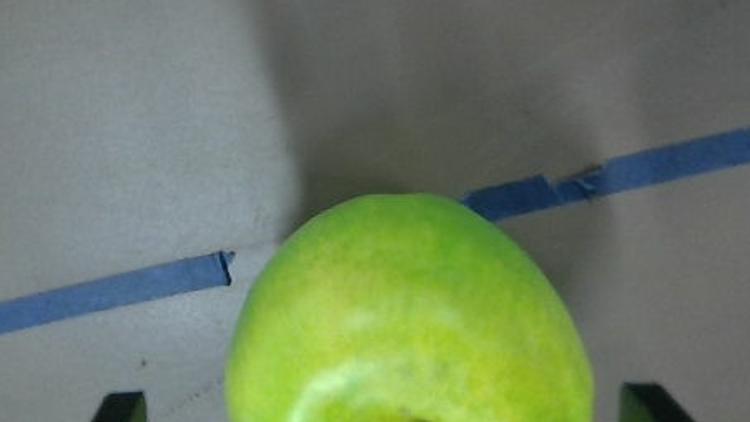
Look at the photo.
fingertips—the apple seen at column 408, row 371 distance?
approx 1.3 cm

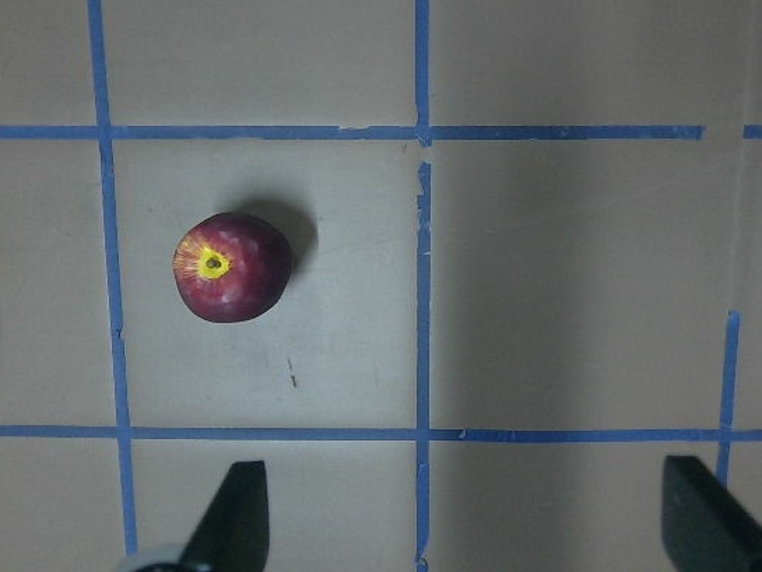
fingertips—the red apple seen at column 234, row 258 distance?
approx 29.6 cm

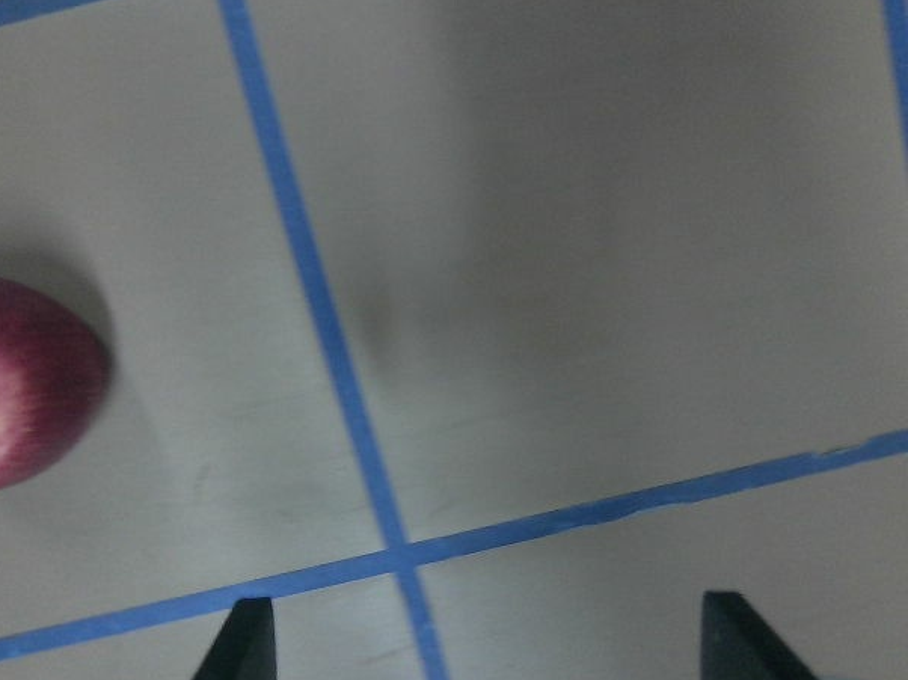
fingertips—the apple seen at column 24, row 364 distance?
approx 16.4 cm

